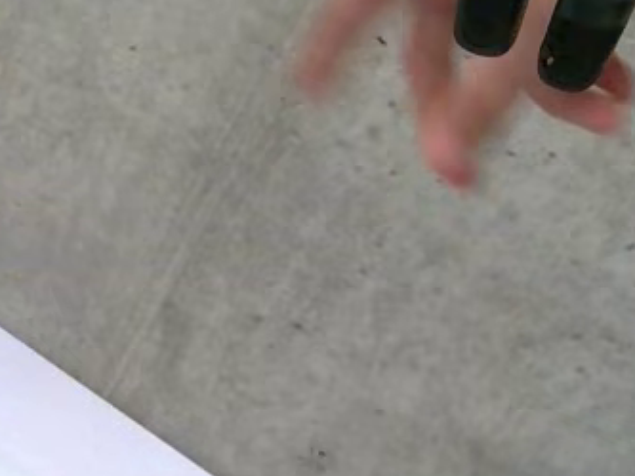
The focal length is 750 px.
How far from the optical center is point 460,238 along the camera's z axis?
0.653 metres

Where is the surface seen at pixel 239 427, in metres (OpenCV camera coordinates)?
(-0.074, 0.179, 0.703)

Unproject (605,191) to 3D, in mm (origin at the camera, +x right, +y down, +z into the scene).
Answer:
(231, -37, 626)

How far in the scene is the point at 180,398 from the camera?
28.20 inches

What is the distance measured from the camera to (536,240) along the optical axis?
63.9 cm

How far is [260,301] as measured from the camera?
695mm

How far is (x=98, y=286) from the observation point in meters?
0.732

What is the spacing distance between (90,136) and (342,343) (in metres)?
0.318

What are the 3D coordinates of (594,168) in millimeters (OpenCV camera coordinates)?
(223, -56, 627)

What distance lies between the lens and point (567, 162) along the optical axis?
631 mm

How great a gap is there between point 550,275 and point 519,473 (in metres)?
0.171

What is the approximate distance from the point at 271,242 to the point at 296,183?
0.193ft

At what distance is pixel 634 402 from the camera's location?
24.66 inches

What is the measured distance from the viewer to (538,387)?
64.2 centimetres

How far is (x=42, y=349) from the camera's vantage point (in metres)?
0.748

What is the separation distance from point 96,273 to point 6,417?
0.176m

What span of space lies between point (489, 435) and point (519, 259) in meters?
0.152

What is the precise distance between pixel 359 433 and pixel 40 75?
0.468 meters
